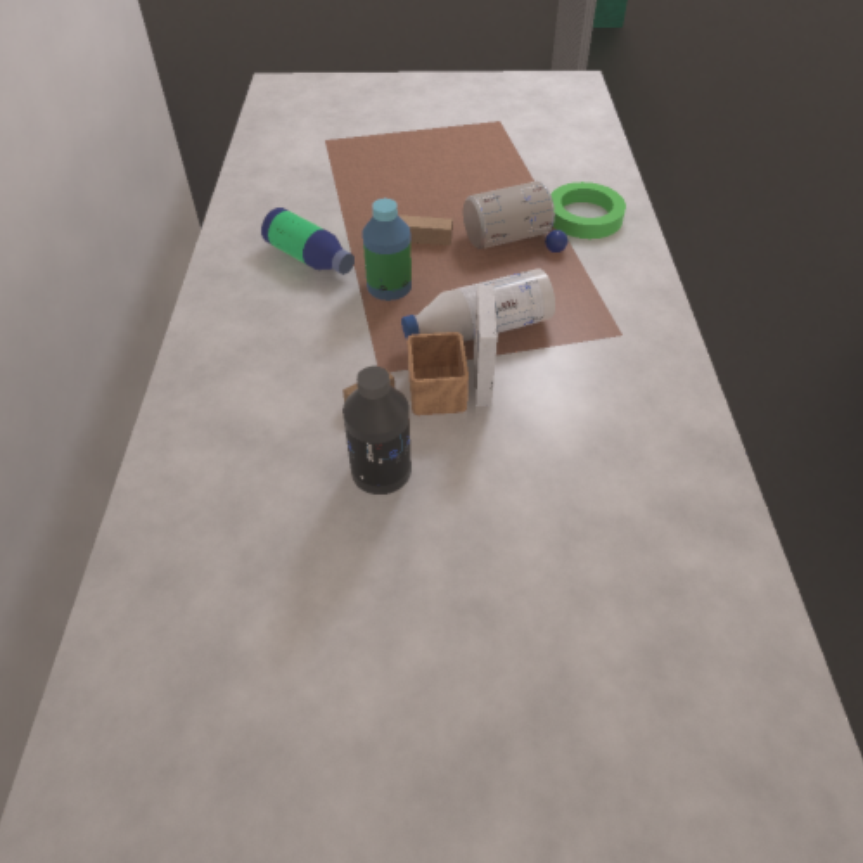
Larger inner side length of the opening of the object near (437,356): 3 inches
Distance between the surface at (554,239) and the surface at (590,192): 6 inches
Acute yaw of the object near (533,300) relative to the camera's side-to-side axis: 21°
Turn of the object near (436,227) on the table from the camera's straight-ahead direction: 82°
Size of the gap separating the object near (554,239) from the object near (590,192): 1 inch
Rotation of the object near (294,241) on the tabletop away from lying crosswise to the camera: 40°
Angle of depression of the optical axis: 50°
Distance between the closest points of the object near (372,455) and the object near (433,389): 2 inches
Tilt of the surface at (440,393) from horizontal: 90°
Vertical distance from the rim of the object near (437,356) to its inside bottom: 2 inches
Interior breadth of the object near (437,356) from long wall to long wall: 2 inches
